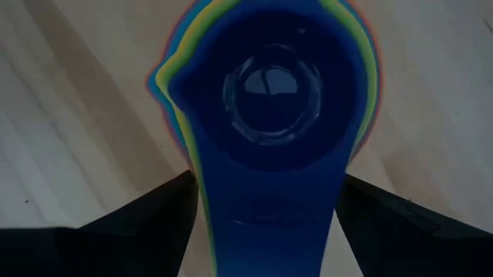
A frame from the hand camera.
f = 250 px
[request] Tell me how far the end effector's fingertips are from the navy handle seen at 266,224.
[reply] The distance from the fingertips to the navy handle seen at 266,224 is 1.9 centimeters.
